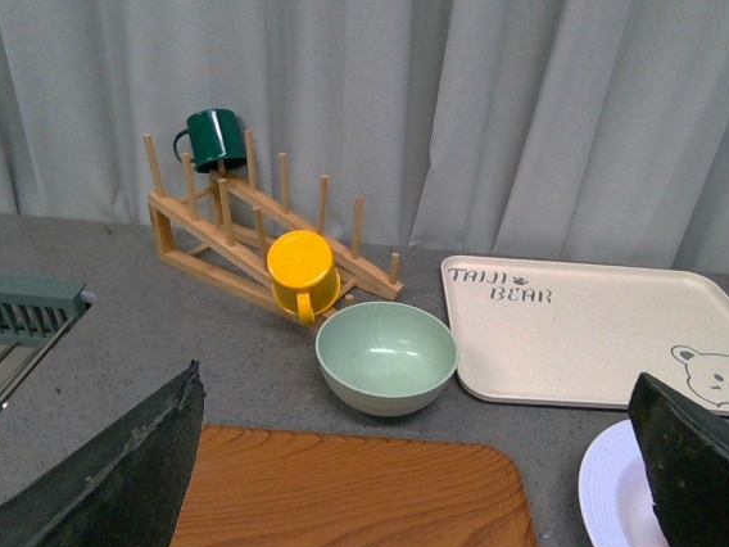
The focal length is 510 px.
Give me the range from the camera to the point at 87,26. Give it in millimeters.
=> about 668 millimeters
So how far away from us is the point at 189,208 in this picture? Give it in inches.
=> about 24.7 inches
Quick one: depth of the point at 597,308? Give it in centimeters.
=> about 66.6 centimeters
